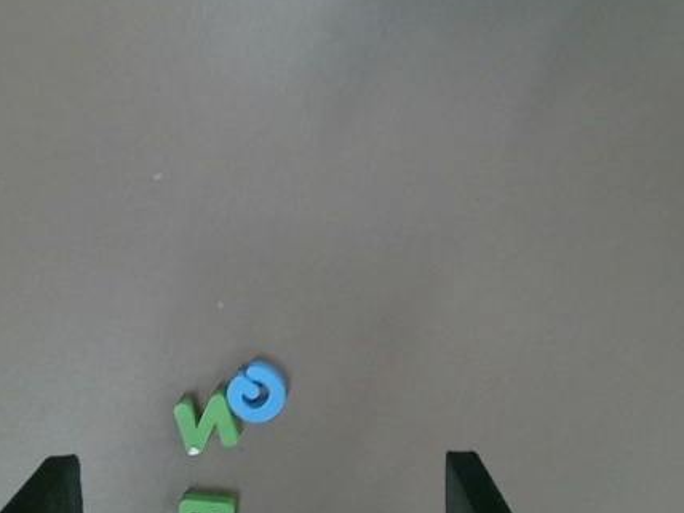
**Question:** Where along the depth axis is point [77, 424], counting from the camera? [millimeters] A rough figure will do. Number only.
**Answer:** 345

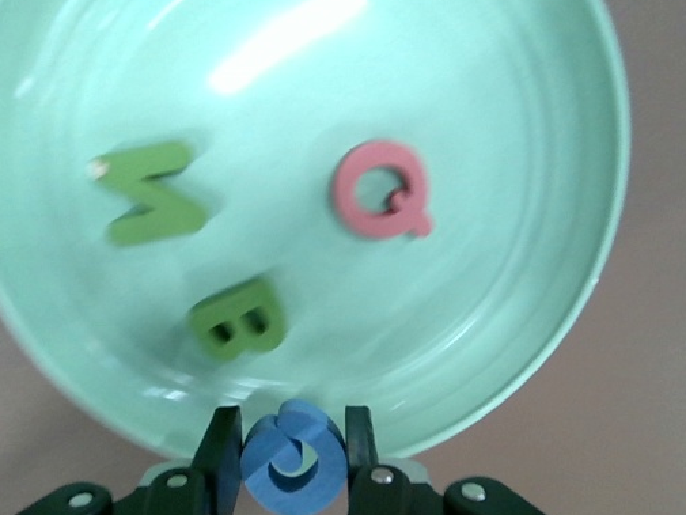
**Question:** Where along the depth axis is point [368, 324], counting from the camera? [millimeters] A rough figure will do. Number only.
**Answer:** 196

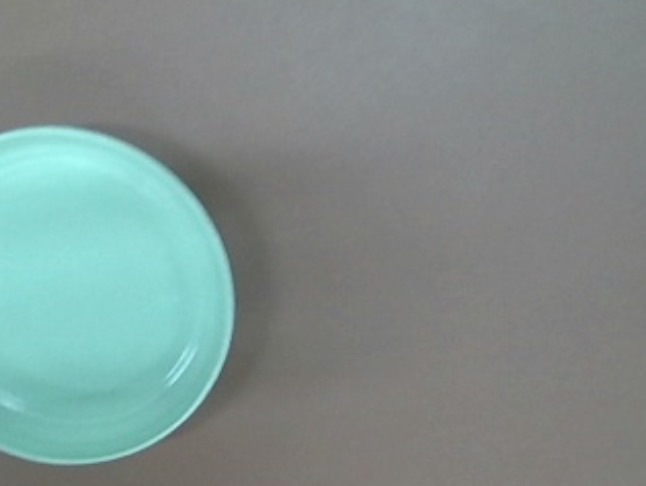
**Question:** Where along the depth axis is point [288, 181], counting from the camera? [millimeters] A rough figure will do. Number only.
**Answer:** 463

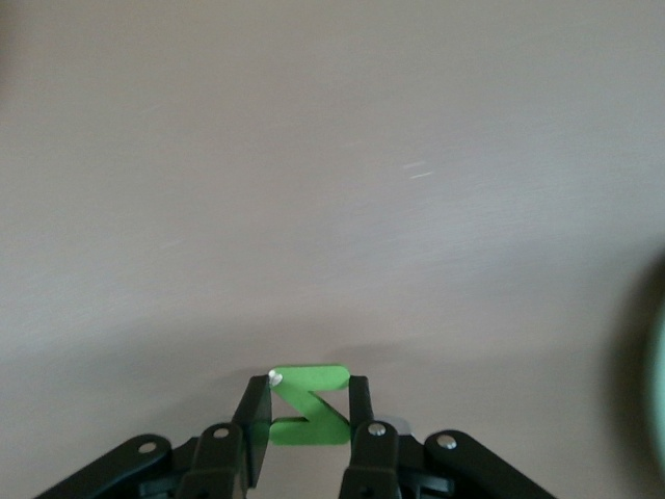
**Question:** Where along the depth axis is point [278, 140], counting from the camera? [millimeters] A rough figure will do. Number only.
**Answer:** 216

